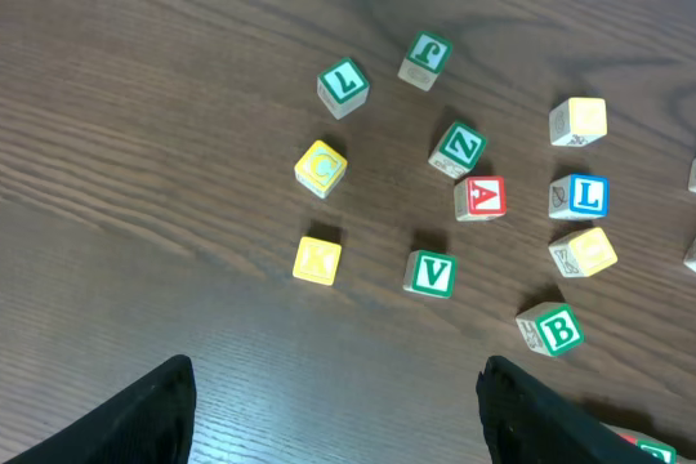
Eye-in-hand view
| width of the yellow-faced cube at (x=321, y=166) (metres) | 0.032 |
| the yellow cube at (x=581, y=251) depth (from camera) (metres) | 0.316 |
